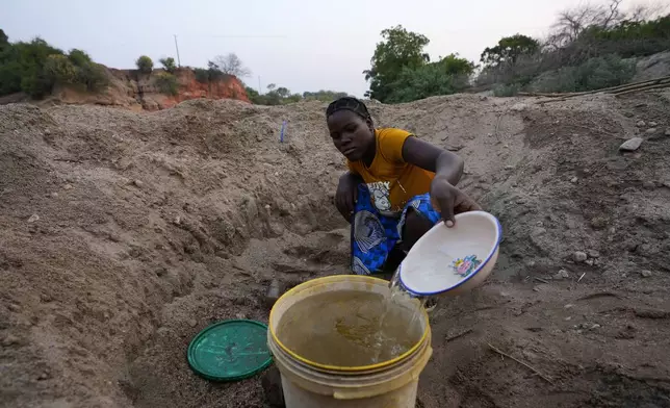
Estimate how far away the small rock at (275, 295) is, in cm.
245.3
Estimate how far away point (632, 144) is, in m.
2.75
